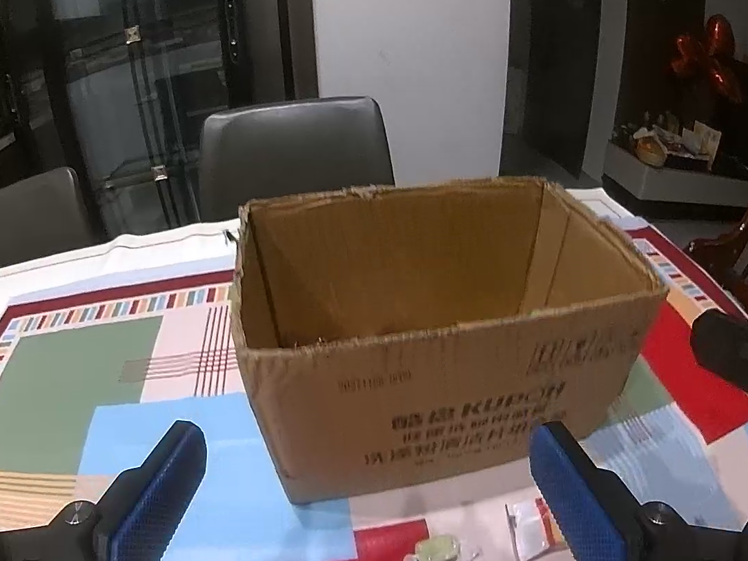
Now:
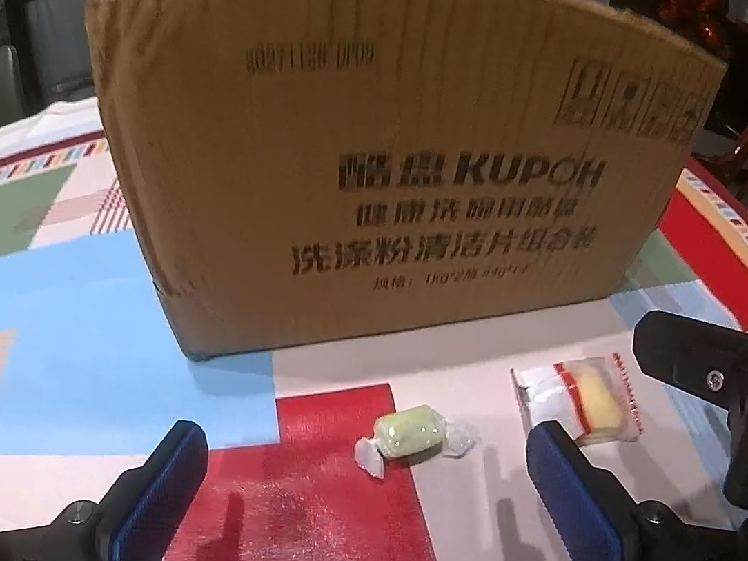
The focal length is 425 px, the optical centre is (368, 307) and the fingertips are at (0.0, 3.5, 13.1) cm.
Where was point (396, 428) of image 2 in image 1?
[428, 549]
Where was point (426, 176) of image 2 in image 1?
[444, 417]
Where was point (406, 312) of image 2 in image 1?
[436, 472]
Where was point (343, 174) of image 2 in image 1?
[394, 423]
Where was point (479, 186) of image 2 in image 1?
[477, 414]
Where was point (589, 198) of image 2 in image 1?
[556, 400]
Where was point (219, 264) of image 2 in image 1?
[320, 465]
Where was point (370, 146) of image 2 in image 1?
[410, 410]
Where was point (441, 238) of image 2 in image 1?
[456, 439]
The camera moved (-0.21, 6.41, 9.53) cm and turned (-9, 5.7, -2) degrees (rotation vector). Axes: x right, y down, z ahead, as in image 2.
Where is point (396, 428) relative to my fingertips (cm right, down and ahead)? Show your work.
Same point in image 1: (428, 549)
Lens distortion: too large to triangulate
Depth by eye ≈ 15.1 cm
Right of the camera = (x − centre x) × depth ÷ focal length = (396 − 368) × 15.1 ÷ 425 = 1.0 cm
Down from the camera = (y − centre y) × depth ÷ focal length = (428 − 307) × 15.1 ÷ 425 = 4.3 cm
From the fingertips = (right, down, depth) − fingertips = (1.0, 4.3, 15.1) − (0.0, 3.5, 13.1) = (1.0, 0.8, 2.0) cm
Between the fingers? no
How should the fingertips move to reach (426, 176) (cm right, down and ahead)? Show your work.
Same point in image 1: (444, 417)
Lens distortion: small
Corrected for the turn = (444, 417) rotated by (9, -5.7, 2) degrees = (397, 349)
Parallax in y = 349 − 176 = 173 px
Pixels from centre = 349 − 307 = 42 px
Depth = (focal length × move down − pixels from centre × move ahead) ÷ parallax = (425 × 6.41 − 42 × 9.53) ÷ 173 = (2724.25 − 400.26) ÷ 173 = 2323.99 ÷ 173 = 13.4 cm
Right of the camera ≈ 1.9 cm
Down from the camera ≈ -4.3 cm
From the fingertips = (right, down, depth) − fingertips = (1.9, -4.3, 13.4) − (0.0, 3.5, 13.1) = (1.9, -7.8, 0.3) cm
Between the fingers? no
